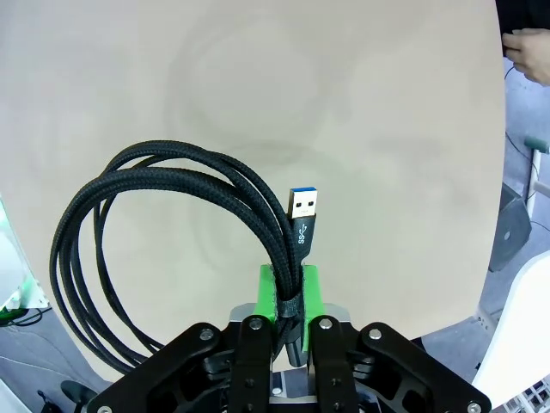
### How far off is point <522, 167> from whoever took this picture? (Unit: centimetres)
130.0cm

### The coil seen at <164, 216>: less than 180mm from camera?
no

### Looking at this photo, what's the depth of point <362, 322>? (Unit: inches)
14.6in

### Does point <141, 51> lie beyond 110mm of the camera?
yes

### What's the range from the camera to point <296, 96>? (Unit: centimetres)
25.9cm

